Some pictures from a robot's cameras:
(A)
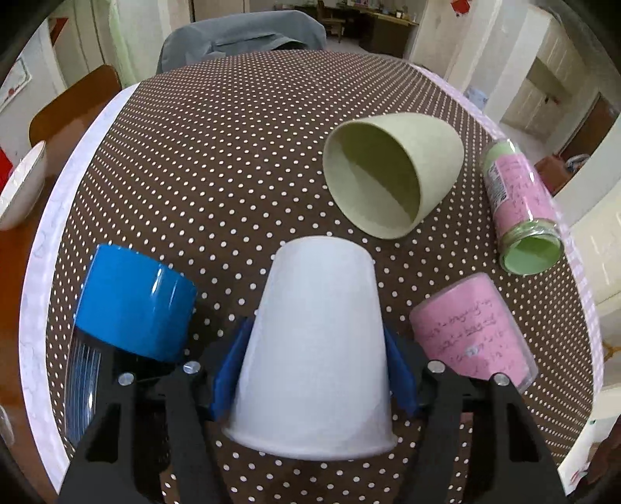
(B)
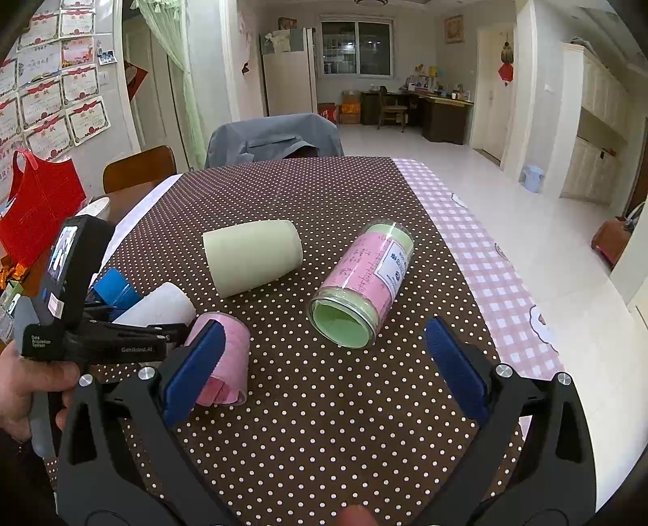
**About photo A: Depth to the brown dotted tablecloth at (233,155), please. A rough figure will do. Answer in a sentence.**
It's roughly 20 centimeters from the lens.

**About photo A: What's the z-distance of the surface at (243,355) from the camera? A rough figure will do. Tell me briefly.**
Around 10 centimeters.

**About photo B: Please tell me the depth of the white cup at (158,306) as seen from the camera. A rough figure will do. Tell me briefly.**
Looks like 20 centimeters.

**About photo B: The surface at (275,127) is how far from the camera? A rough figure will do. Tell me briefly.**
Roughly 82 centimeters.

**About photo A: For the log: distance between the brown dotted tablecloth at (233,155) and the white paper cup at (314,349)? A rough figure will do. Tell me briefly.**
18 centimeters

